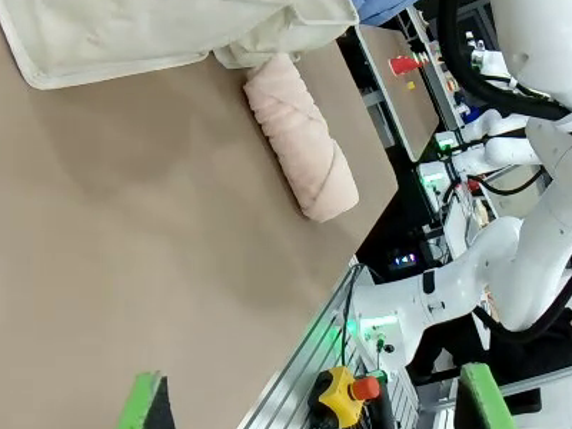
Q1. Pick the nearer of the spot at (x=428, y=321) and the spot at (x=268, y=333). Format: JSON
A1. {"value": "spot at (x=268, y=333)"}

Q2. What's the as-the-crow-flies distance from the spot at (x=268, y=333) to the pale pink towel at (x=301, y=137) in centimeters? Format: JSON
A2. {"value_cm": 24.6}

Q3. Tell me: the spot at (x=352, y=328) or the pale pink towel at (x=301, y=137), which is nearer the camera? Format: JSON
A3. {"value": "pale pink towel at (x=301, y=137)"}

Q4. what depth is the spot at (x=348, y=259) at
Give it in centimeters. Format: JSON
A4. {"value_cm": 75.7}

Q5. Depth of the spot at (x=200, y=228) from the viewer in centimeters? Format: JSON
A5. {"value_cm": 47.9}

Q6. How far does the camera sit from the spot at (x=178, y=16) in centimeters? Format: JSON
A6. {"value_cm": 36.6}

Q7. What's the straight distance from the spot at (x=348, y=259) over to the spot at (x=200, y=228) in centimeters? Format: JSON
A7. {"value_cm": 33.0}

